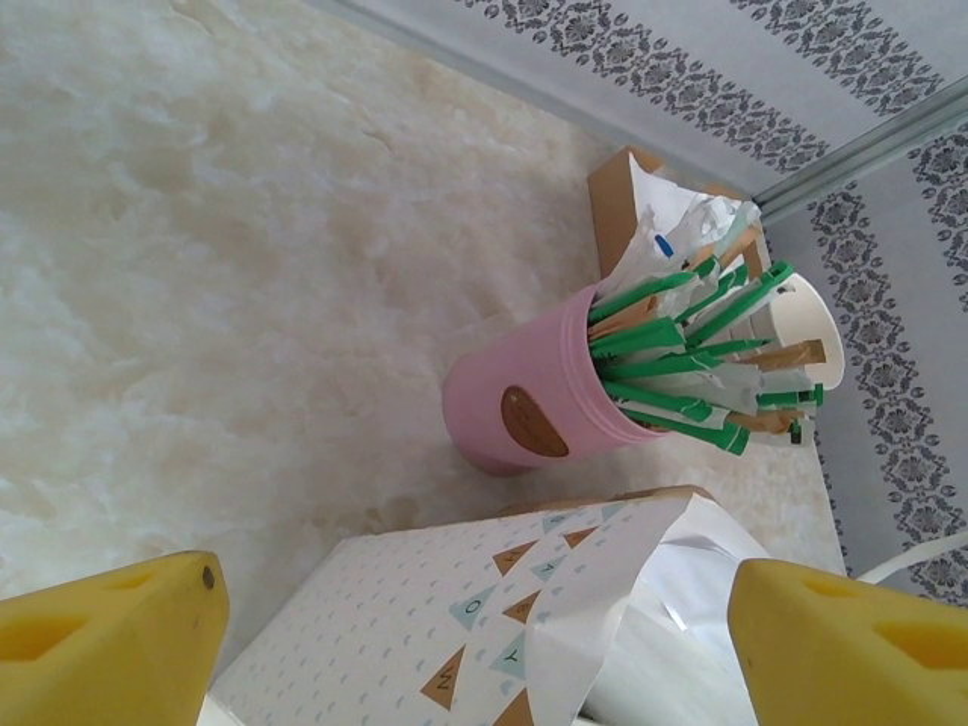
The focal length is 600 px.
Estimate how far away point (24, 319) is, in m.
0.321
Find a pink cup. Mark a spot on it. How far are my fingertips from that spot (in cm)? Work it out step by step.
Where the fingertips would meet: at (478, 585), depth: about 9.4 cm
Pink cup: at (525, 401), depth: about 37.6 cm
Forward = object depth - fingertip depth = 37.6 - 9.4 = 28.2 cm
Right of the fingertips: about 3.2 cm
Down from the fingertips: about -1.3 cm
Total distance = sqrt(forward^2 + right^2 + down^2) = sqrt(28.2^2 + 3.2^2 + (-1.3)^2) = 28.4 cm
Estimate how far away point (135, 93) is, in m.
0.393
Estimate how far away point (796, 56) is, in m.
0.649
